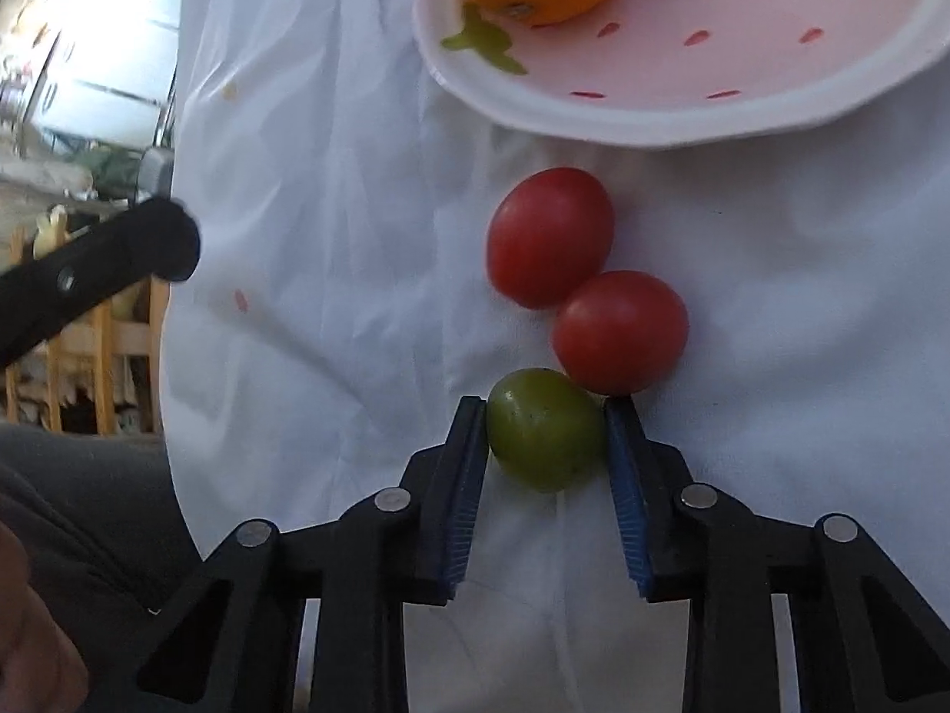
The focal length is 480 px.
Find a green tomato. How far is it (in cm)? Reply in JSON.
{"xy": [545, 425], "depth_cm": 10.8}
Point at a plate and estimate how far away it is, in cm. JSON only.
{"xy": [801, 12], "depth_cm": 10.9}
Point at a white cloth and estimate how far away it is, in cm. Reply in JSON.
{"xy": [933, 301], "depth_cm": 8.0}
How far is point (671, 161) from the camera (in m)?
0.121
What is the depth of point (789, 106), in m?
0.088
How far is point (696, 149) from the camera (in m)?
0.117
